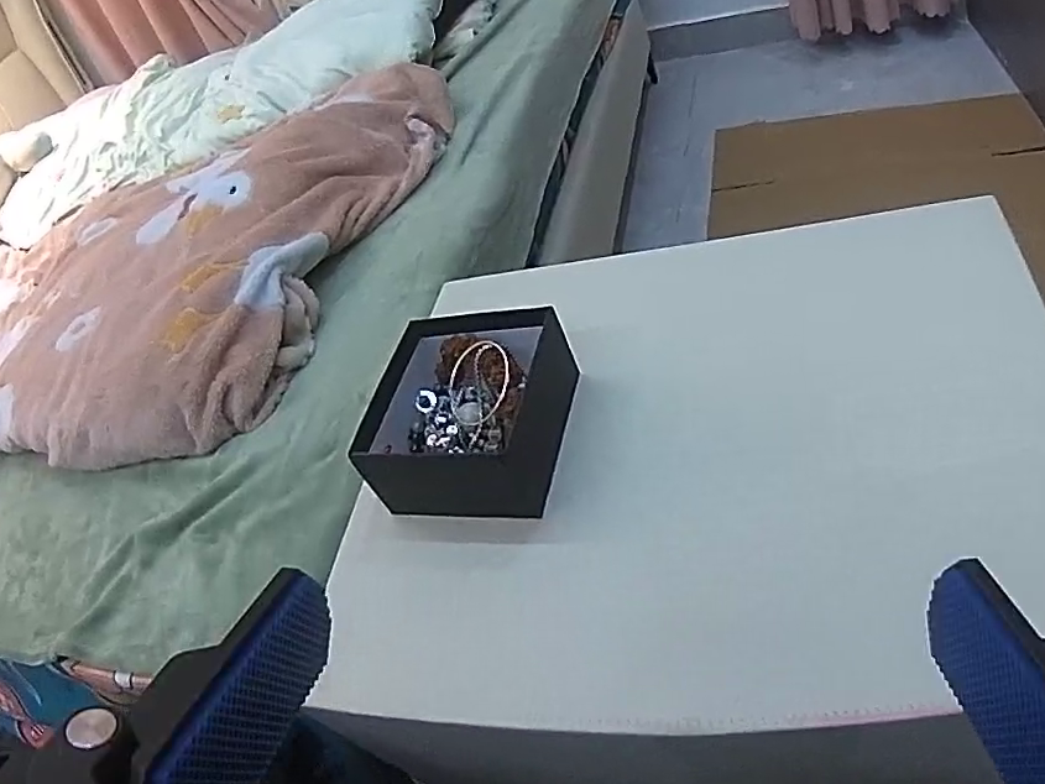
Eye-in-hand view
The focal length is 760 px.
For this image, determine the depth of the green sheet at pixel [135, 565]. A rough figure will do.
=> Approximately 0.49 m.
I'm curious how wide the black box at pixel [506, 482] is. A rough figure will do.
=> Roughly 0.13 m.
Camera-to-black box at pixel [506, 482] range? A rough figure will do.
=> Around 0.41 m.
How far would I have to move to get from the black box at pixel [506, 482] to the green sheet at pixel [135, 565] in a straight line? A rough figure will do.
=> Looks like 0.34 m.
